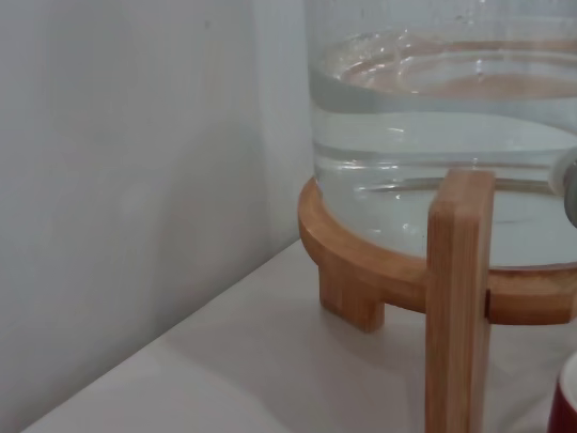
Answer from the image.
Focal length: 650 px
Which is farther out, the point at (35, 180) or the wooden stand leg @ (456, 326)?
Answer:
The point at (35, 180).
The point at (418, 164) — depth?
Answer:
21.5 cm.
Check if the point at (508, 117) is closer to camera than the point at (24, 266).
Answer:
Yep.
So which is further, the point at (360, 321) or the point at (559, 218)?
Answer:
The point at (360, 321).
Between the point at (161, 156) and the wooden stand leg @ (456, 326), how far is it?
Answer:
20.9 cm.
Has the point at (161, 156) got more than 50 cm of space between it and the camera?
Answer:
Nope.
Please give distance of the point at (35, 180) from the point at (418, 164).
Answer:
17.5 cm.
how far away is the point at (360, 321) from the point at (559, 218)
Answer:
16.0 cm.
